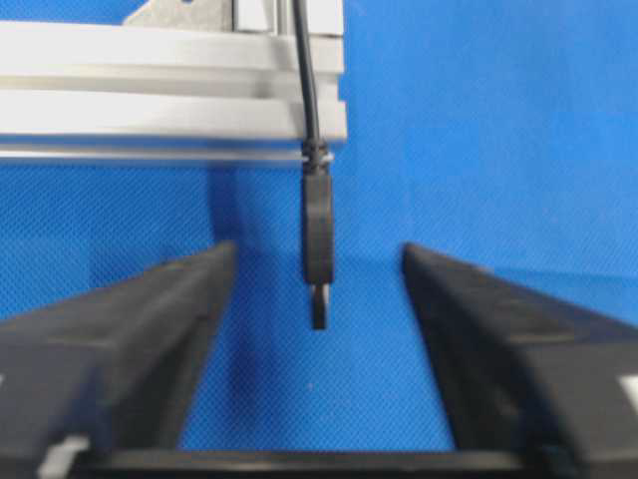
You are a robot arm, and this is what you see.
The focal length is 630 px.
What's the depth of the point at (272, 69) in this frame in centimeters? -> I'd estimate 17.3 cm.
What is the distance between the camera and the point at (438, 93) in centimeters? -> The point at (438, 93) sits about 21.2 cm away.
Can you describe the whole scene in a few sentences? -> A thin dark cable hangs down from the top of the view, ending in a narrow dark connector with a slimmer tip. Behind it is a blue, finely textured surface, with silvery ridged bars at the upper left. Blurry dark gripper fingers reach in from the bottom left and bottom right.
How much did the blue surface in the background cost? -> The photo can't tell me that.
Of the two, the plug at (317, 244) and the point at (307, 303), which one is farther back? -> Probably the point at (307, 303).
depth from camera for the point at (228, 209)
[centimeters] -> Roughly 19.1 cm from the viewpoint.
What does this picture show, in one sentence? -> It shows a dark cable with a slim connector at its end hanging between two blurry gripper fingers, with a blue textured surface and silvery bars behind.
